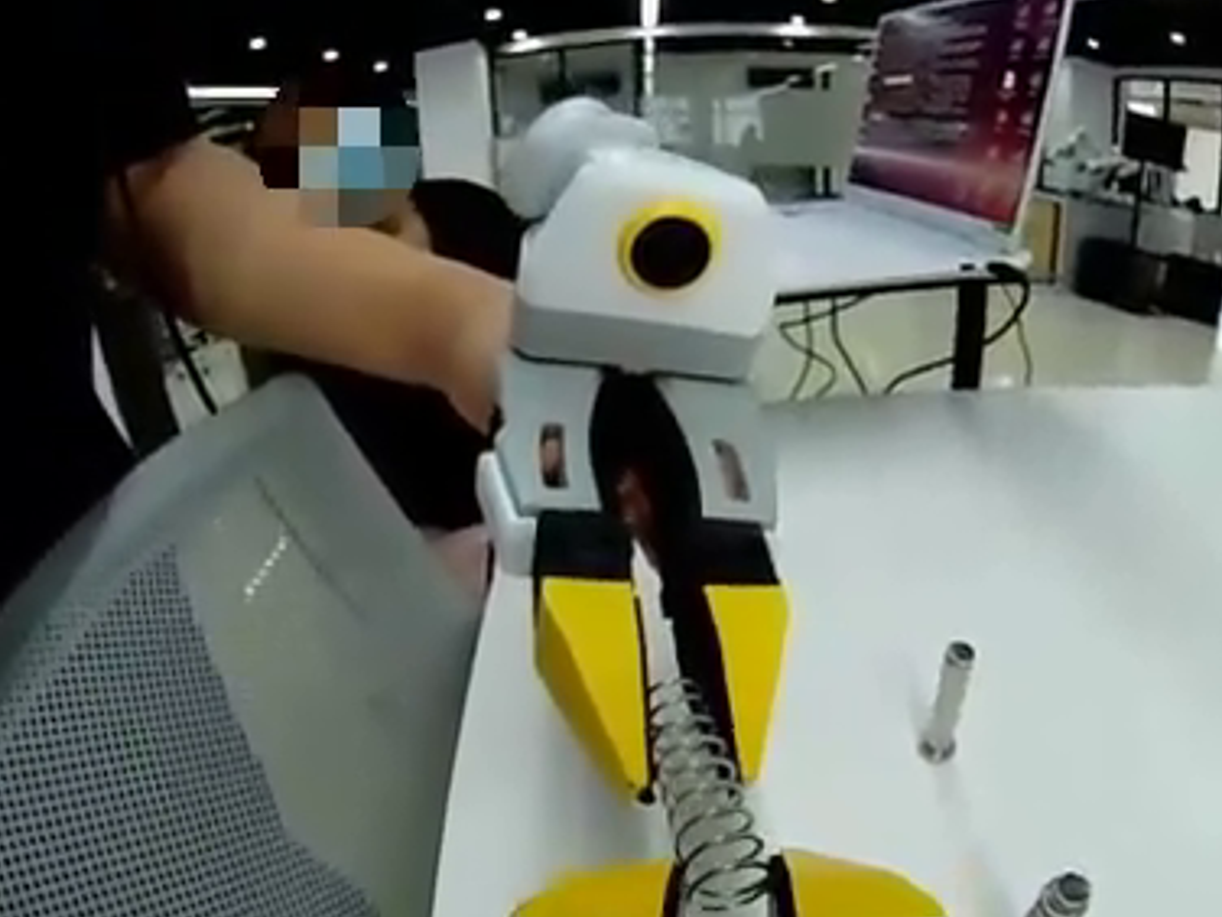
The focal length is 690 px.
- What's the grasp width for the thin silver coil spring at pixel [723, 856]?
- 17 mm.
